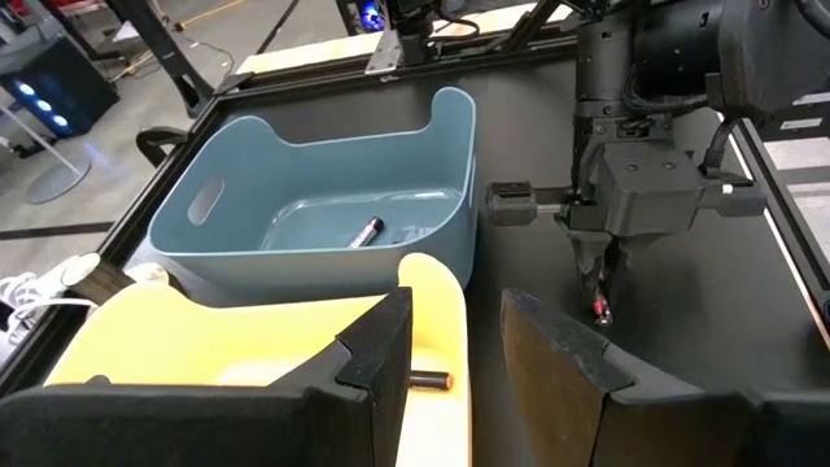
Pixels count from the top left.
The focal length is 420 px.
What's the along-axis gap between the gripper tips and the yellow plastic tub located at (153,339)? Approx. 19.4 cm
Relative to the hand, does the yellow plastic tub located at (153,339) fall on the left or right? Left
